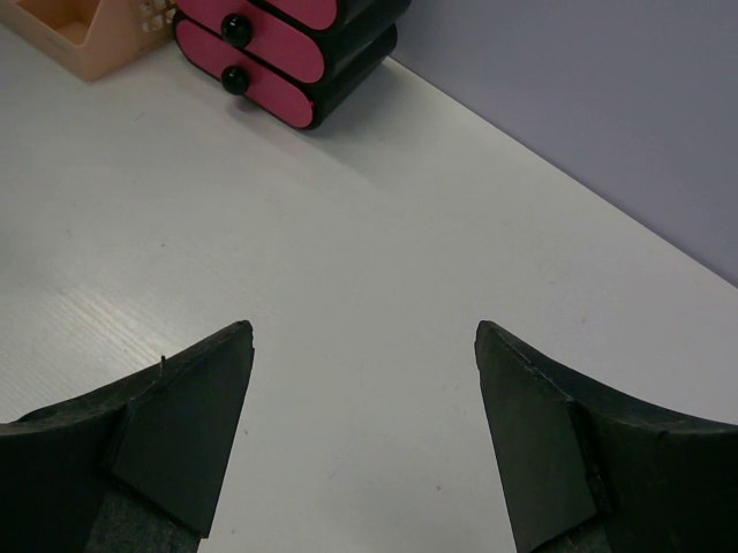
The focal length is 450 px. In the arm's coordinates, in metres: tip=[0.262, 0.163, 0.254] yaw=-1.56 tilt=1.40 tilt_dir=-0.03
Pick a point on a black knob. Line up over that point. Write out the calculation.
Black knob: at (236, 29)
Where the gripper would land: (293, 448)
Gap right in the picture ≈ -0.098 m
Gap up in the picture ≈ 0.352 m
Picture right, in the arm's axes = (cos(yaw), sin(yaw)) = (cos(-1.56), sin(-1.56)) = (0.011, -1.000)
Picture up, in the arm's axes = (-sin(yaw), cos(yaw)) = (1.000, 0.011)
Move = gap right × picture right + gap up × picture up = -0.098 × (0.011, -1.000) + 0.352 × (1.000, 0.011) = (0.351, 0.102) m
New position = tip + move = (0.262, 0.163) + (0.351, 0.102) = (0.613, 0.265) m
Length of the move = √(0.351² + 0.102²) = 0.366 m
Lined up before moving (within 0.02 m)? 0.366 ≥ 0.02, so no
